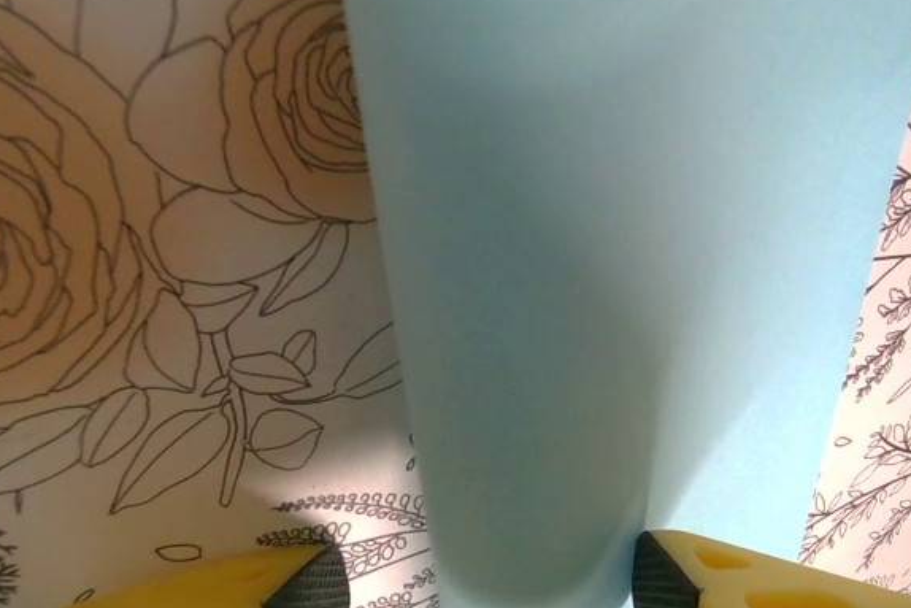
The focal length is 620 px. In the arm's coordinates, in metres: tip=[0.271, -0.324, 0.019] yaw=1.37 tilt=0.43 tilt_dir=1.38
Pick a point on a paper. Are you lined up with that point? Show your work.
Paper: at (638, 237)
Spot straight below the gripper: (473, 544)
Offset right in the picture ~ 0.025 m
Offset up in the picture ~ 0.047 m
Picture right, in the arm's axes = (cos(yaw), sin(yaw)) = (cos(1.37), sin(1.37)) = (0.199, 0.980)
Picture up, in the arm's axes = (-sin(yaw), cos(yaw)) = (-0.980, 0.199)
Move = offset right * picture right + offset up * picture up = 0.025 * (0.199, 0.980) + 0.047 * (-0.980, 0.199) = (-0.041, 0.034) m
Goal = tip + move = (0.271, -0.324) + (-0.041, 0.034) = (0.230, -0.290) m
Length of the move = sqrt((-0.041)**2 + 0.034**2) = 0.053 m
Lined up (within 0.02 m)? 0.053 >= 0.02, so no
